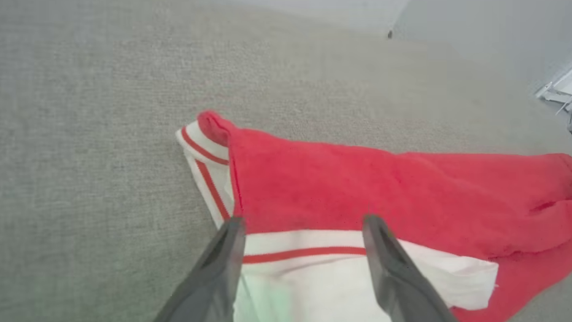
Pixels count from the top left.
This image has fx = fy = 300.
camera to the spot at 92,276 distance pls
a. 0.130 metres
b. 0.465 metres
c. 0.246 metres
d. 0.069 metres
a
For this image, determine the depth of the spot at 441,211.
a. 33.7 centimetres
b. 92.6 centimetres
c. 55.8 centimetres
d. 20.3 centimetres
d
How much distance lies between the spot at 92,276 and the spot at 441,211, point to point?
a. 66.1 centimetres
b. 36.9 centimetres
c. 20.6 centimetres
c
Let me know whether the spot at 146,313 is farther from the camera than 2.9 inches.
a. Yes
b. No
a
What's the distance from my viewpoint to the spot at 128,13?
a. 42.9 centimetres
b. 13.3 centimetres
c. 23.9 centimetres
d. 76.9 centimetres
c
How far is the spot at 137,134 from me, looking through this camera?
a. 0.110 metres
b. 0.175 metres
b
